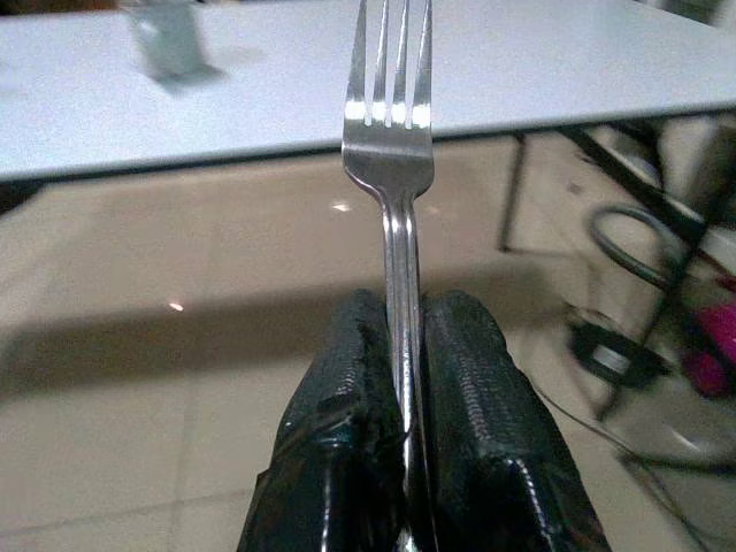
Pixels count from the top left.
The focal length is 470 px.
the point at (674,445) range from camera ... 88.3 cm
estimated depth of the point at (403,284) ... 9.5 cm
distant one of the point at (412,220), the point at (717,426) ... The point at (717,426)
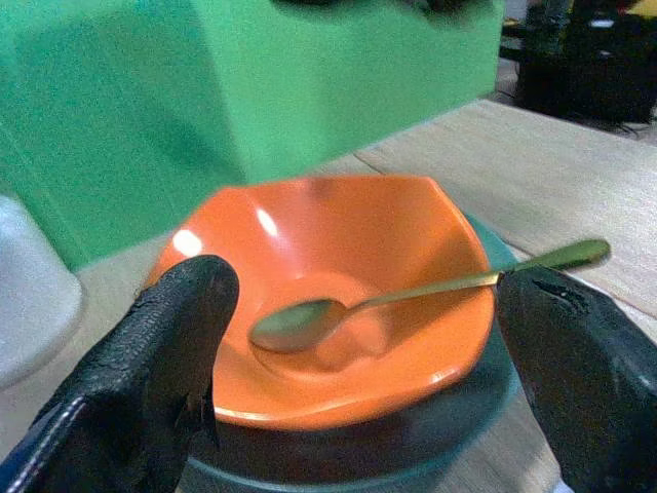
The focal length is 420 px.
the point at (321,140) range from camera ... 43.5 cm
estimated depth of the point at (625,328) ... 6.8 cm
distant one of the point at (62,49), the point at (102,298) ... The point at (102,298)
